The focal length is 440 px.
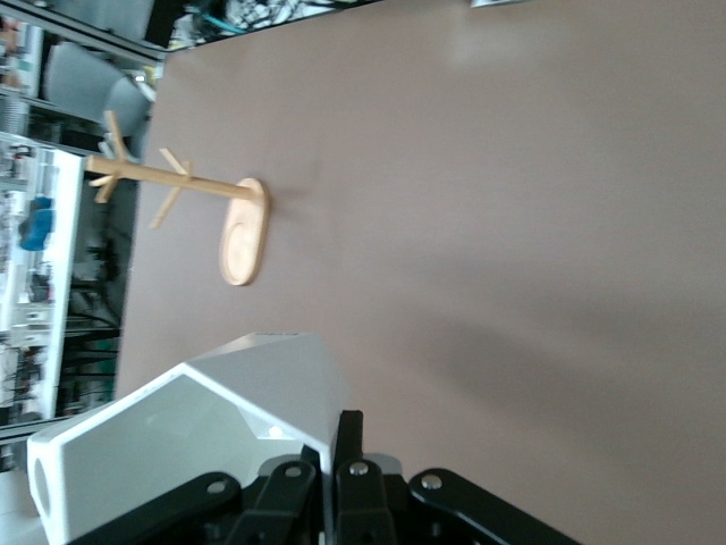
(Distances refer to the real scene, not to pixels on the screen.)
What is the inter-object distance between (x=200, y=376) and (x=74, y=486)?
51 millimetres

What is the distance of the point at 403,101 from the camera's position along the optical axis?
1.997 ft

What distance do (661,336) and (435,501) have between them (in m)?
0.369

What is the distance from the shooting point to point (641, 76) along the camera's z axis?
40.0 cm

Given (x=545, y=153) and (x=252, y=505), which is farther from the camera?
(x=545, y=153)

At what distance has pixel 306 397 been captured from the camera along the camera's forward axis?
0.476 feet

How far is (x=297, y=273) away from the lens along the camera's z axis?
772mm

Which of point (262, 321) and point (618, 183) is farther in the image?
point (262, 321)

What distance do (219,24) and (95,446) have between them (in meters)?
1.145

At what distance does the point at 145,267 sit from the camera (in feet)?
4.461

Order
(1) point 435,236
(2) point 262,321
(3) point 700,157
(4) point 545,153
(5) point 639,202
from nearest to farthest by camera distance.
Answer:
(3) point 700,157 < (5) point 639,202 < (4) point 545,153 < (1) point 435,236 < (2) point 262,321

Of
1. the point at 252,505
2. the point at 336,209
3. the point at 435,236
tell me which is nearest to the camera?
the point at 252,505

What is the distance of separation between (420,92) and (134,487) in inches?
22.14

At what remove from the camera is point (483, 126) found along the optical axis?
51.6 centimetres

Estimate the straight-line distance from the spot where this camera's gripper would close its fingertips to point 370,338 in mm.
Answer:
473

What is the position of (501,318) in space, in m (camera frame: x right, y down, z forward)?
(0.152, 0.049, 0.489)

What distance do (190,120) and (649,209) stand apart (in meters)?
1.110

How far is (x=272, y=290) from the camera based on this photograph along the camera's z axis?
829mm

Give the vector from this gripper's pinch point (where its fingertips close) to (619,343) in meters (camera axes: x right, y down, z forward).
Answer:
(0.246, 0.004, 0.240)

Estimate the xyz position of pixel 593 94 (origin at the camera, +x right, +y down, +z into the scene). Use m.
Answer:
(0.225, -0.177, 0.429)

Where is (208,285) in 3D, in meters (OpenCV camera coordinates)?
(-0.371, 0.027, 1.032)

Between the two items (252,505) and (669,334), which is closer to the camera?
(252,505)

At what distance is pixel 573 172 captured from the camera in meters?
0.440

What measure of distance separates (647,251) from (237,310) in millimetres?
754

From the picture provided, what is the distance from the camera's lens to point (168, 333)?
120.4 centimetres

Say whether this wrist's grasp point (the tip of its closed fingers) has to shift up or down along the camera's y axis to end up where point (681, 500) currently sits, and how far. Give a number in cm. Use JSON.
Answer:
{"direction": "down", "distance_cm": 12.9}

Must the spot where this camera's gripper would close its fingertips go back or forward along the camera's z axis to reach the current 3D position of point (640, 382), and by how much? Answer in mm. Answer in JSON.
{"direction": "forward", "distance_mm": 226}
